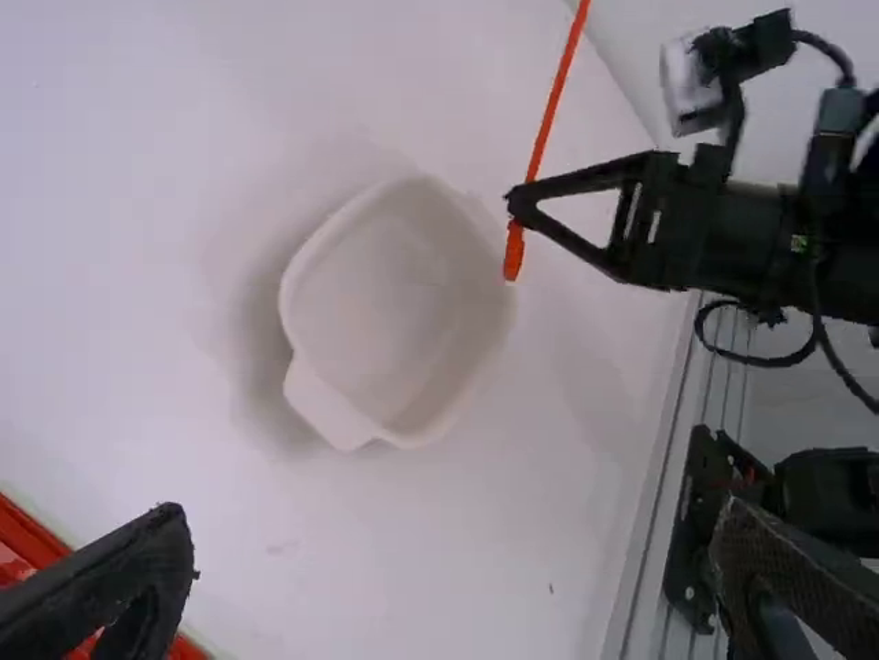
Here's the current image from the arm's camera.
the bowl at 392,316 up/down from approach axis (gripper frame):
87 millimetres down.
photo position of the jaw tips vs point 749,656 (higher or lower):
Higher.
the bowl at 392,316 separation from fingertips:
303 millimetres.
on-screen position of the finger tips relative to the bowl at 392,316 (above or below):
Below.
